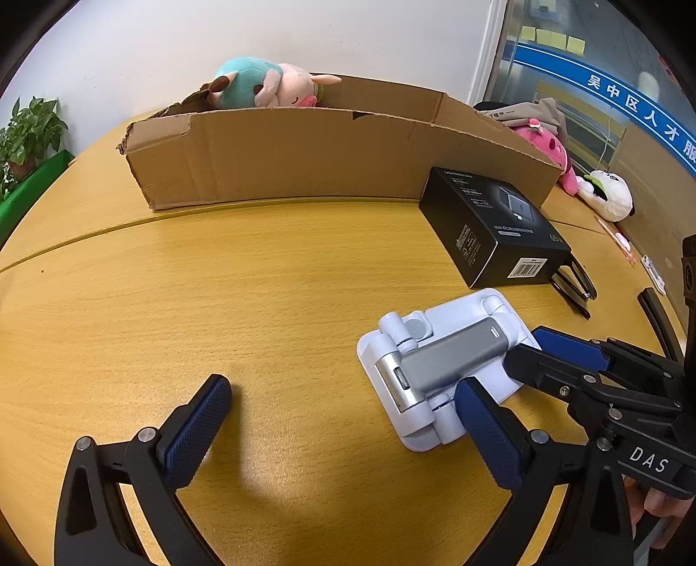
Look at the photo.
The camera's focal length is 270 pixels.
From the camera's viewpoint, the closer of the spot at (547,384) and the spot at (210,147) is the spot at (547,384).
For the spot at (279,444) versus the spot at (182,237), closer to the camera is the spot at (279,444).
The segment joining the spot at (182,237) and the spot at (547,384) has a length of 9.6 in.
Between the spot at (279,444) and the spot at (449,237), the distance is 6.9 in.
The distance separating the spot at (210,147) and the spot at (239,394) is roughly 6.2 in.
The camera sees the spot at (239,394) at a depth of 4.4 in.
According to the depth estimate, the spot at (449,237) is 7.4 in from the camera.
